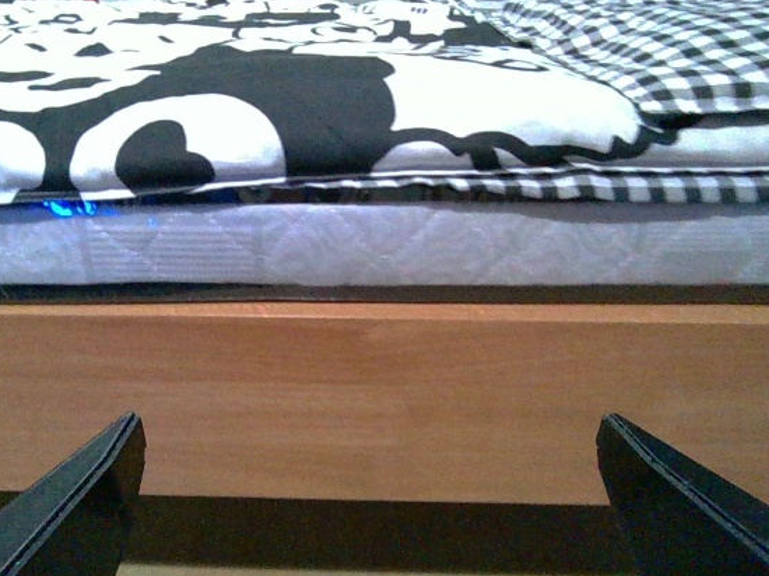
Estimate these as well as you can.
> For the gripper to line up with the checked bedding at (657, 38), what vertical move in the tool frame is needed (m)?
I'd say 0.041 m up.
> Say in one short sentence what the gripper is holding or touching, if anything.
The gripper isn't holding or touching anything.
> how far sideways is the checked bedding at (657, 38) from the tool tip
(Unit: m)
Roughly 0.230 m to the right.
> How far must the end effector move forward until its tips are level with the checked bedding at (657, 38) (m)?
0.362 m from the fingertips.
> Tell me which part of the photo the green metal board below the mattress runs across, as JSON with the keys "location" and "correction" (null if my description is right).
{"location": "across the full width, below the middle of the photo", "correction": "The board is brown and looks like wood, not green metal."}
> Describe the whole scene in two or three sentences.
The camera faces the side of a bed with a brown wooden board and a pale quilted mattress above it. Bold black-and-white patterned bedding lies on top, with a checked pattern showing at the right and along an edge. Two dark gripper fingers reach in from the lower corners.
